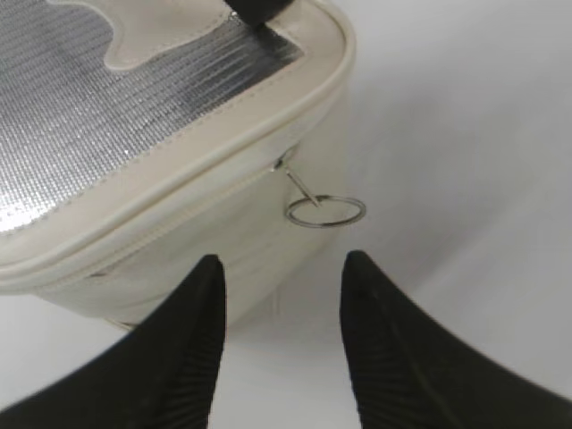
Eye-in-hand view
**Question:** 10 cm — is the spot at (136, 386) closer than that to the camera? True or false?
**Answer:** True

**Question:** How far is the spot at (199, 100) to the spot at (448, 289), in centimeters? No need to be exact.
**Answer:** 15 cm

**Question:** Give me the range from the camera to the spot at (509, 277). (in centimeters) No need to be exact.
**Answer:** 21 cm

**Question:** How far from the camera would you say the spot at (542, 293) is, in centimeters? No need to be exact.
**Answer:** 20 cm

